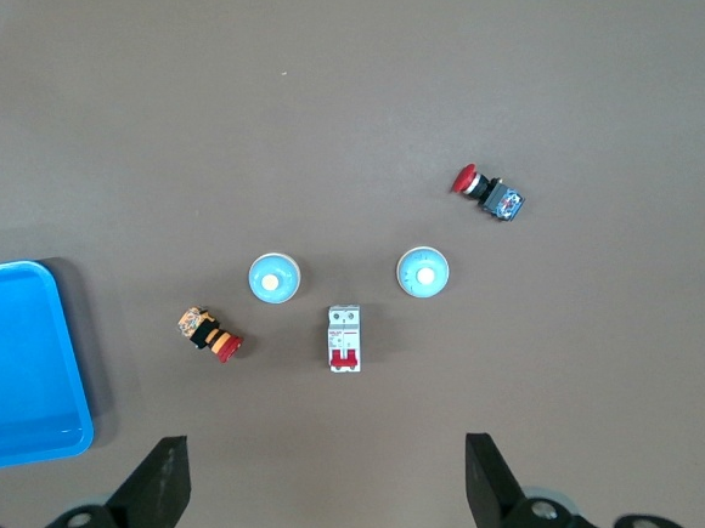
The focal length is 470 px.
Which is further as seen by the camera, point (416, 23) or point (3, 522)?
point (3, 522)

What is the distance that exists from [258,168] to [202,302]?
188mm

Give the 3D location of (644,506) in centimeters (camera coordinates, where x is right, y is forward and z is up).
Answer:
(39.9, 62.5, -33.2)

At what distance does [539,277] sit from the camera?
23.14 inches

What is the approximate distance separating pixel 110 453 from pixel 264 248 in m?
0.36

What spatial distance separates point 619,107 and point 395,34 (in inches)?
11.02

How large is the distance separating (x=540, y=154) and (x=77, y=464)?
0.74 meters

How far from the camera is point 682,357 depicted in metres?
0.59

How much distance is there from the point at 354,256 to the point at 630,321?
0.36 metres

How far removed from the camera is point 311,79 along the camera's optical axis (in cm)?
56.6

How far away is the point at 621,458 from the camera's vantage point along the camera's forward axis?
617 millimetres

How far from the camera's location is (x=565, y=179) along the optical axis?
57.0 centimetres

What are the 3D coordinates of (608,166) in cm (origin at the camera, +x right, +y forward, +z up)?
(31.0, 56.6, 11.8)

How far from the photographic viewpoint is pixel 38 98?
58.1 centimetres

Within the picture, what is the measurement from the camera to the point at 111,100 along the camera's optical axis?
22.76 inches

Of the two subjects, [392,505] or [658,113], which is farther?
[392,505]

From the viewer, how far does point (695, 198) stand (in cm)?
56.7

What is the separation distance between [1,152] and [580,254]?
0.73 m

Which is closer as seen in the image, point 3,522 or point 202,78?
point 202,78

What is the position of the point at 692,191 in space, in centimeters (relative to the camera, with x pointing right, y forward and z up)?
(41.4, 56.6, 8.9)

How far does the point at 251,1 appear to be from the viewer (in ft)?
1.82
